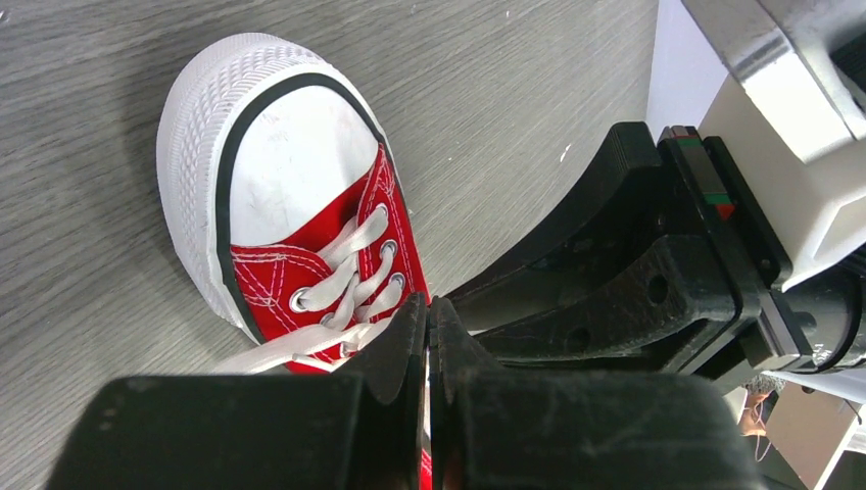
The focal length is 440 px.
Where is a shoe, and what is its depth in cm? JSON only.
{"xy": [287, 214], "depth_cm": 13.5}
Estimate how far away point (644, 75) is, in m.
0.560
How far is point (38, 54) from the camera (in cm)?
11.4
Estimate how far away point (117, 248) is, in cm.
14.0
